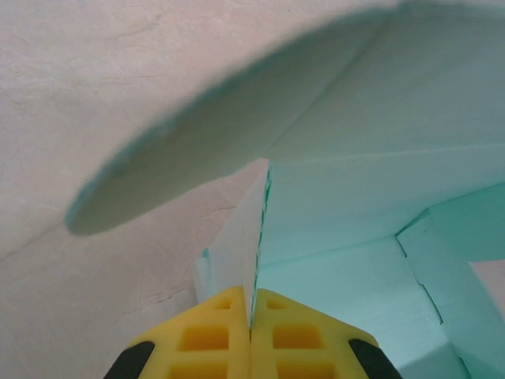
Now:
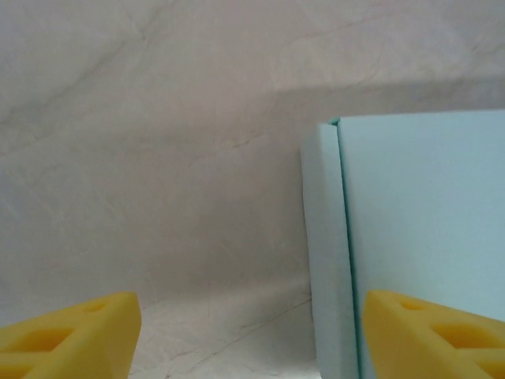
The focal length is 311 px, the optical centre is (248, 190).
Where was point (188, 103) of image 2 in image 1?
[120, 265]
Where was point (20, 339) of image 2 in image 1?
on the gripper
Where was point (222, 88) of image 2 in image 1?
[150, 251]
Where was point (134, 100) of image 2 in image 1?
[71, 263]
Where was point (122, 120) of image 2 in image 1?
[57, 281]
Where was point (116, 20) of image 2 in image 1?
[66, 196]
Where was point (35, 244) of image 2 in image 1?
out of view
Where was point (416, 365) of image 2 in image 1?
on the gripper
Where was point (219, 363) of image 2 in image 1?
out of view
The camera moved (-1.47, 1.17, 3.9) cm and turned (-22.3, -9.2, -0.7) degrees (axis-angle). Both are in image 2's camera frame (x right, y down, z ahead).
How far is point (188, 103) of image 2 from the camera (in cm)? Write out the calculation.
Same point in image 1: (120, 265)
Lens distortion: small
Without the rotation = (120, 265) rotated by (22.3, 9.2, 0.7) degrees = (177, 140)
Disparity in y = 140 - 103 = 37 px
Pixels from centre = 140 - 190 = -50 px
Depth = (focal length × move down - pixels from centre × move ahead) / disparity = (311 × 1.17 - (-50) × 3.9) / 37 = (363.87 - (-195)) / 37 = 558.87 / 37 = 15.1 cm
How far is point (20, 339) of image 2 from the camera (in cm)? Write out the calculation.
Same point in image 1: it moves with the camera, so can't triangulate
Depth ≈ 6.7 cm
